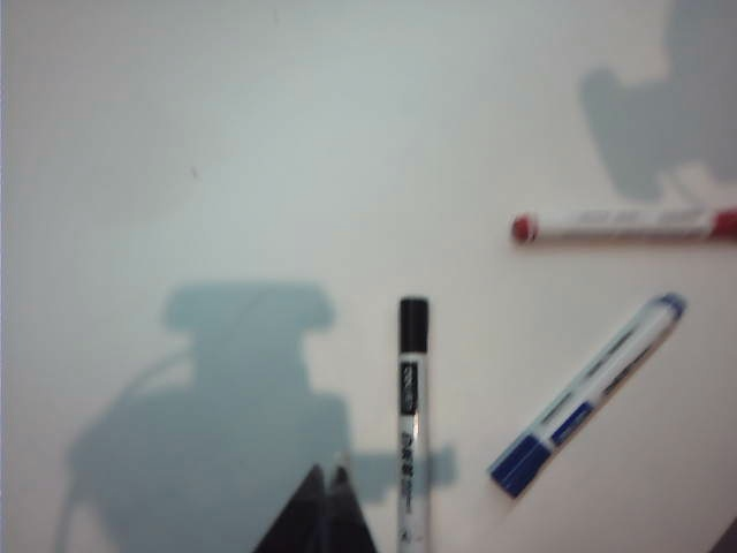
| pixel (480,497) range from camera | 28 centimeters |
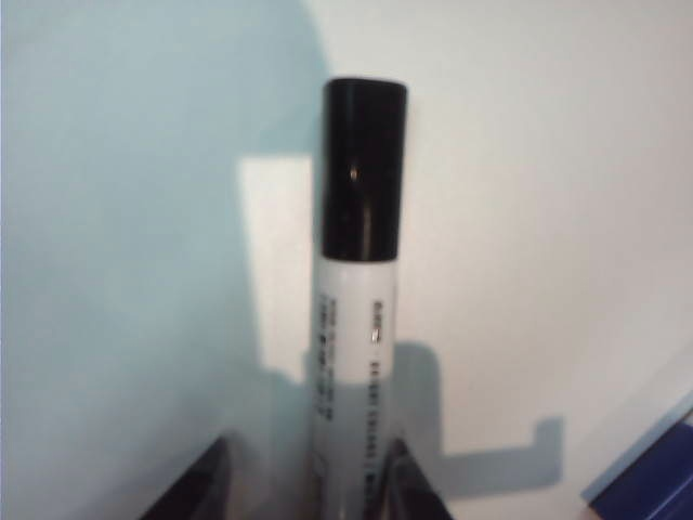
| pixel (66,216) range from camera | 9 centimeters |
